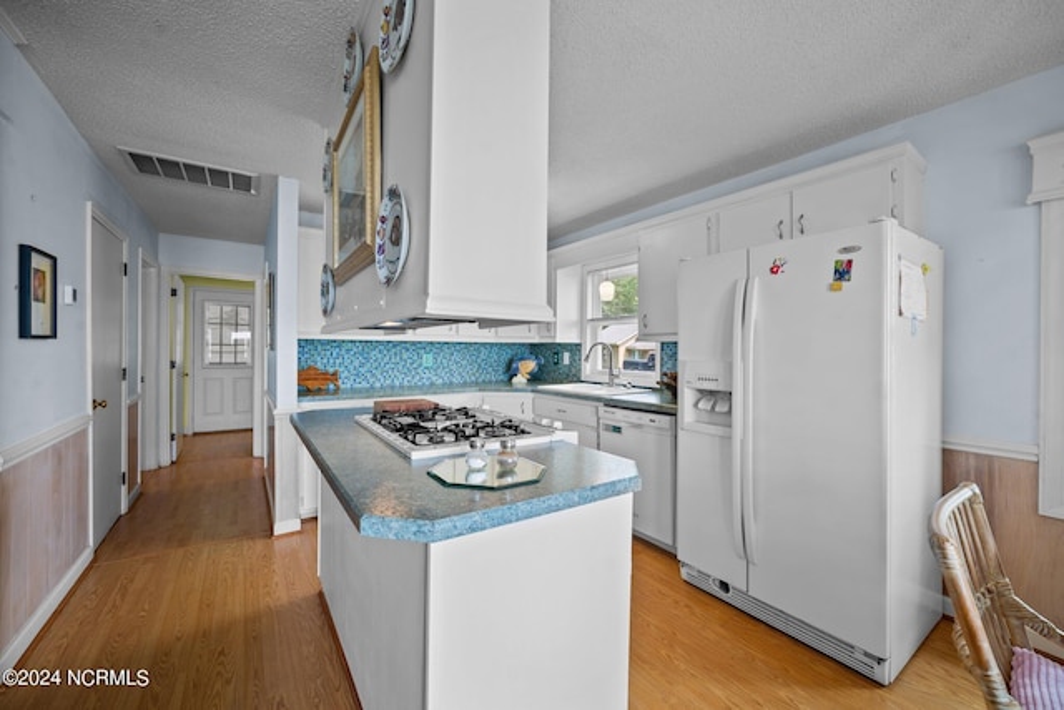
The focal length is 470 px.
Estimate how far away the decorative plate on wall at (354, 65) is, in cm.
179.2
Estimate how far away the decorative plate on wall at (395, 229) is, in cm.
140.0
